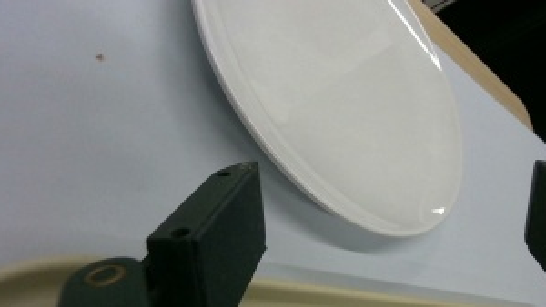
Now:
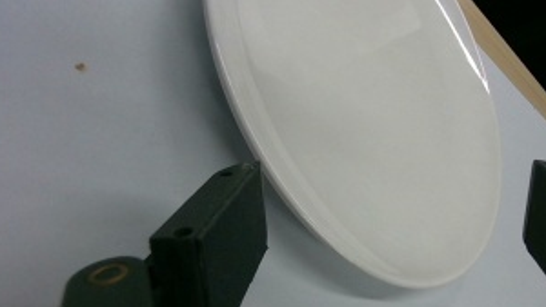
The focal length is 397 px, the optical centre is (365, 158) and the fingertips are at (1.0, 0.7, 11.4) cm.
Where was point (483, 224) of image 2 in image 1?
[449, 189]
